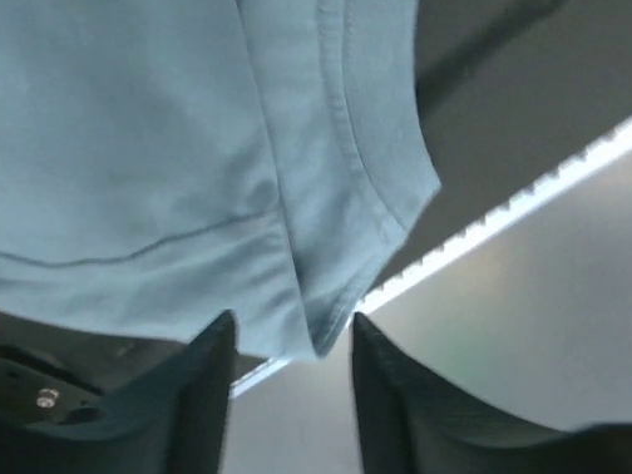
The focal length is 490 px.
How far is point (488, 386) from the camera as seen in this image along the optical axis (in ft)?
0.929

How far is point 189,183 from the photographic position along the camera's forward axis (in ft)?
0.561

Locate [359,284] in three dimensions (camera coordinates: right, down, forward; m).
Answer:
(0.018, 0.020, 0.207)

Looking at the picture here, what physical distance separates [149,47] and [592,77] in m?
0.142

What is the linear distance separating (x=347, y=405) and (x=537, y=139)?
185 mm

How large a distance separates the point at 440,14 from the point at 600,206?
108 mm

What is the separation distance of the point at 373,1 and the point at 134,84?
76 millimetres

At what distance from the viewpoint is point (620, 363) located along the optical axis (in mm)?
276

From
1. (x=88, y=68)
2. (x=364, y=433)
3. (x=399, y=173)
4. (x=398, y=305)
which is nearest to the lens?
(x=364, y=433)

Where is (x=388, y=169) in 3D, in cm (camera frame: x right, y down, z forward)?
(2.7, -2.5, 18.4)

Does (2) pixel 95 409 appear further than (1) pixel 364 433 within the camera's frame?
No

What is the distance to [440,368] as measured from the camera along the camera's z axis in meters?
0.269

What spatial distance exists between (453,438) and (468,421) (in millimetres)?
13

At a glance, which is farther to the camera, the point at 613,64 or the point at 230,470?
the point at 230,470

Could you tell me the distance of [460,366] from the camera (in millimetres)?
269

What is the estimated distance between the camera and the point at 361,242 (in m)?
0.198

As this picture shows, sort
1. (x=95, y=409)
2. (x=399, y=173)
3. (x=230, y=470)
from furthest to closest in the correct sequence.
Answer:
1. (x=230, y=470)
2. (x=399, y=173)
3. (x=95, y=409)

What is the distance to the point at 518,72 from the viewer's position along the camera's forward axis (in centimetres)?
16.4

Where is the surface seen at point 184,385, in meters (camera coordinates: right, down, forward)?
(-0.024, 0.027, 0.088)

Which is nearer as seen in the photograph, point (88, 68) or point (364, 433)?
point (364, 433)

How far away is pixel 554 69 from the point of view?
0.164 metres

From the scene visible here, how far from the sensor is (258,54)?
15.4 centimetres

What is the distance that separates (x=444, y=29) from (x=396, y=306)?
4.91 inches
